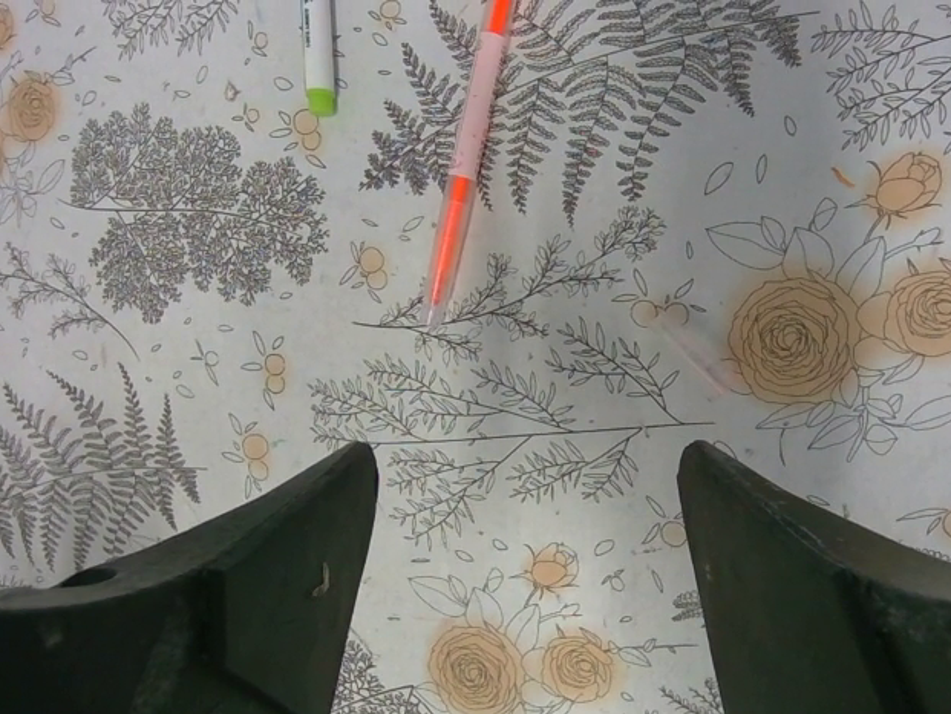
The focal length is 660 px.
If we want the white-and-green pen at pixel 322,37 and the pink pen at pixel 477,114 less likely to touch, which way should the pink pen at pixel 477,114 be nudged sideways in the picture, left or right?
Right.
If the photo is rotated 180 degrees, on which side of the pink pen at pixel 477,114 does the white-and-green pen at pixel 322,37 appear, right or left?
Right.
